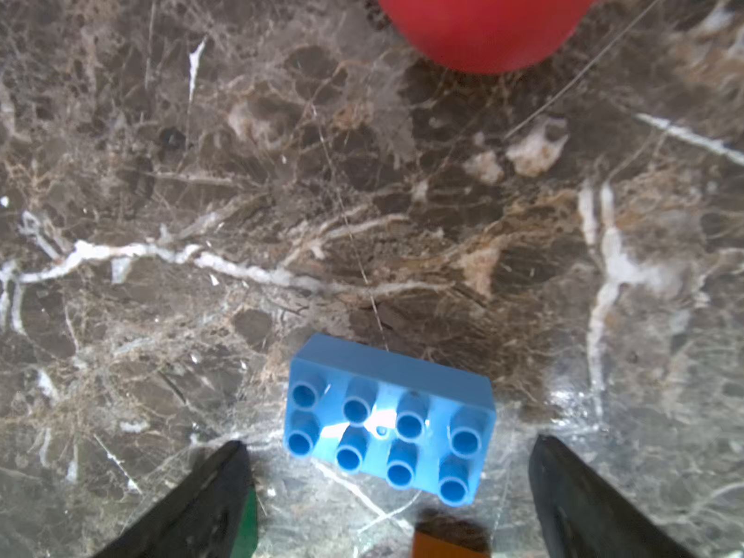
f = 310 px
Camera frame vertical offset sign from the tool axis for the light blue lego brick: Up.
